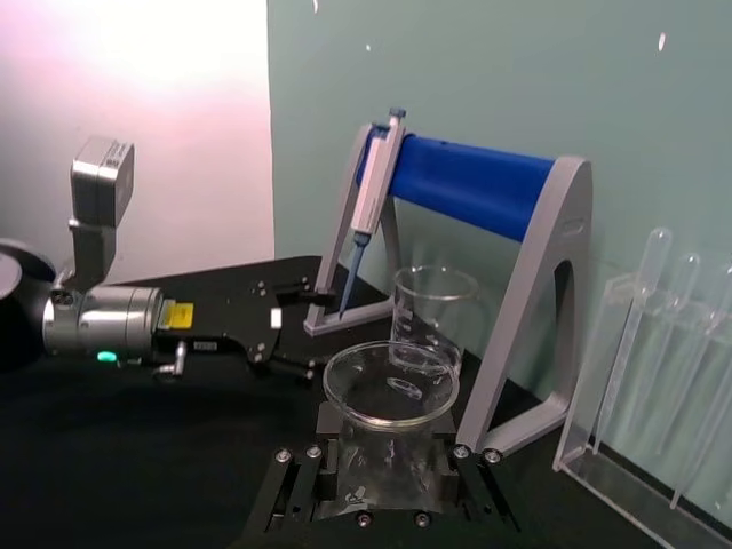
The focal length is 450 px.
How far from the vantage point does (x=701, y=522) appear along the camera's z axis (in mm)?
361

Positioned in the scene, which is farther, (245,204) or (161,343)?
(245,204)

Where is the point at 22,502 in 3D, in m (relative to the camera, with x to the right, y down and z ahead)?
(-0.263, 0.176, 0.345)

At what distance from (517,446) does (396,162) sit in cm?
31.2

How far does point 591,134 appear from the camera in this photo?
408mm

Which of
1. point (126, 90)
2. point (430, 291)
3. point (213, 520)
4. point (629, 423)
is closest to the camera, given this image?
point (213, 520)

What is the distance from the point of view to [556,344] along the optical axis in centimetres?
43.7

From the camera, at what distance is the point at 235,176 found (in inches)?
40.22

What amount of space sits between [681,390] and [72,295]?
19.11 inches

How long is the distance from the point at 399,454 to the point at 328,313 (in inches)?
19.53

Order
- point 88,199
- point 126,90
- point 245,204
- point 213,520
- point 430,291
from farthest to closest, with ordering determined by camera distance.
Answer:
1. point 245,204
2. point 126,90
3. point 430,291
4. point 213,520
5. point 88,199

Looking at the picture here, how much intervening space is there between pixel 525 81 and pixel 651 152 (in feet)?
0.488

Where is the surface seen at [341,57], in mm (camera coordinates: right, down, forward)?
(-36, -355, 733)

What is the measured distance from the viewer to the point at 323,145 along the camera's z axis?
0.836 meters

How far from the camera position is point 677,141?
1.149ft

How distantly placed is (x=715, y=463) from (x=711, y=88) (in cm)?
29.4

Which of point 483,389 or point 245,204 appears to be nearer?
point 483,389

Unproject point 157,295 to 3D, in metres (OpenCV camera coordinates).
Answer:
(-0.164, 0.017, 0.358)

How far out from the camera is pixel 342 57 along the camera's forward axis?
2.396ft

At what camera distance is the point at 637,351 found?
40.3 centimetres

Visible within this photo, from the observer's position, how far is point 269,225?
3.629 feet

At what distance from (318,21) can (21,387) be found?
69.3 centimetres

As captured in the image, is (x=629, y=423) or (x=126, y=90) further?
(x=126, y=90)
